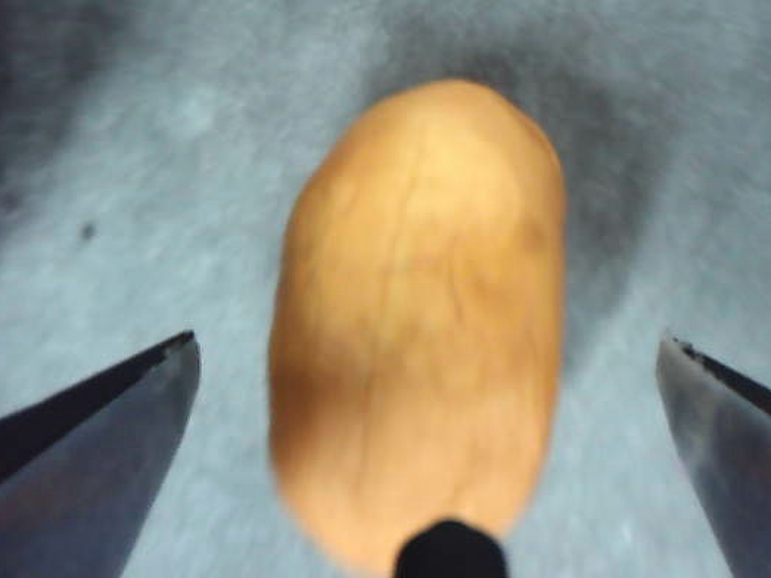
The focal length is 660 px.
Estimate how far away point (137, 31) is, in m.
0.16
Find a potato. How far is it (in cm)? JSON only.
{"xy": [416, 341], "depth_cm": 10.6}
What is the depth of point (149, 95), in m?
0.16
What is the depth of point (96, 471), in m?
0.09
